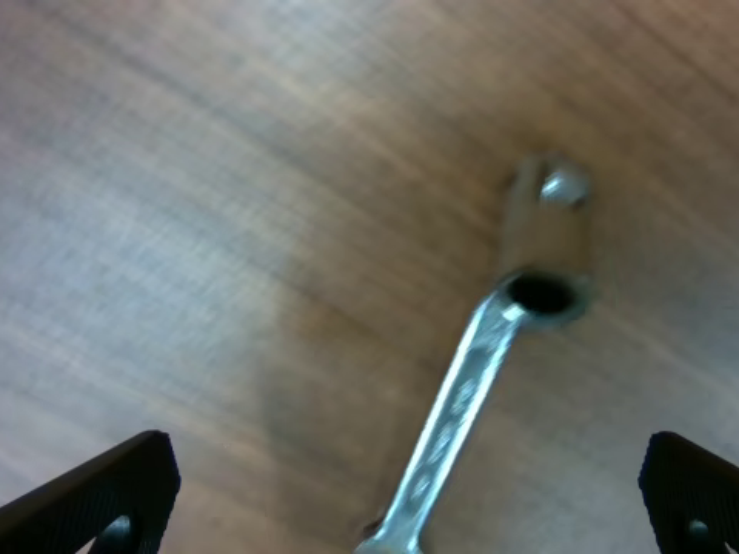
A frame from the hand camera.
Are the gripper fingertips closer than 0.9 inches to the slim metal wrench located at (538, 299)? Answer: no
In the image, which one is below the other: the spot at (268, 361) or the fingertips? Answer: the fingertips
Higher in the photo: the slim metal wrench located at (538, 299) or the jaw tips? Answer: the slim metal wrench located at (538, 299)
